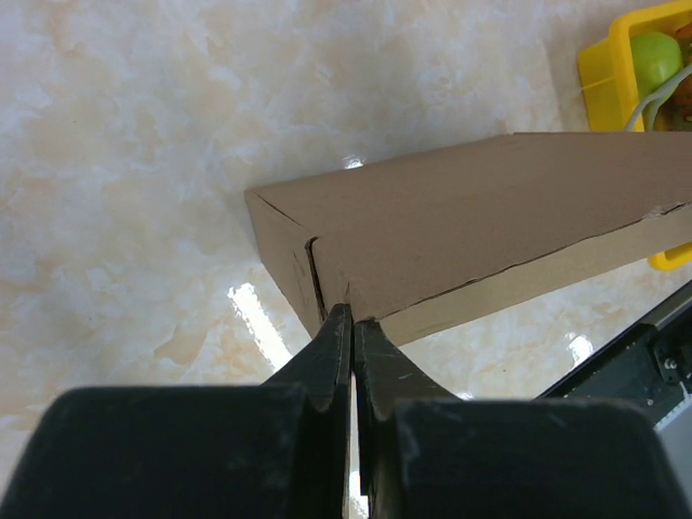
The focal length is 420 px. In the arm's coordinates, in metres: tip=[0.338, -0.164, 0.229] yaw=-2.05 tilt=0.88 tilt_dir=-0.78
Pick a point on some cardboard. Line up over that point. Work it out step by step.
Cardboard: pixel (434, 240)
Spot straight below the gripper: (327, 301)
Error right in the picture ≈ 0.036 m
Error up in the picture ≈ 0.026 m
Picture right, in the arm's axes = (cos(yaw), sin(yaw)) = (cos(-2.05), sin(-2.05)) = (-0.461, -0.887)
Picture up, in the arm's axes = (-sin(yaw), cos(yaw)) = (0.887, -0.461)
Move = error right × picture right + error up × picture up = 0.036 × (-0.461, -0.887) + 0.026 × (0.887, -0.461) = (0.006, -0.044) m
New position = tip + move = (0.338, -0.164) + (0.006, -0.044) = (0.344, -0.208) m
Distance to move = √(0.006² + (-0.044)²) = 0.044 m
Lined up before moving (within 0.02 m)? 0.044 ≥ 0.02, so no
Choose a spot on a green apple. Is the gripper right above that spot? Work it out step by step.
Green apple: pixel (656, 54)
Spot straight below the gripper: (327, 301)
Error right in the picture ≈ 0.338 m
Error up in the picture ≈ 0.194 m
Picture right, in the arm's axes = (cos(yaw), sin(yaw)) = (cos(-2.05), sin(-2.05)) = (-0.461, -0.887)
Picture up, in the arm's axes = (-sin(yaw), cos(yaw)) = (0.887, -0.461)
Move = error right × picture right + error up × picture up = 0.338 × (-0.461, -0.887) + 0.194 × (0.887, -0.461) = (0.016, -0.389) m
New position = tip + move = (0.338, -0.164) + (0.016, -0.389) = (0.354, -0.553) m
Distance to move = √(0.016² + (-0.389)²) = 0.389 m
Lined up (within 0.02 m)? 0.389 ≥ 0.02, so no
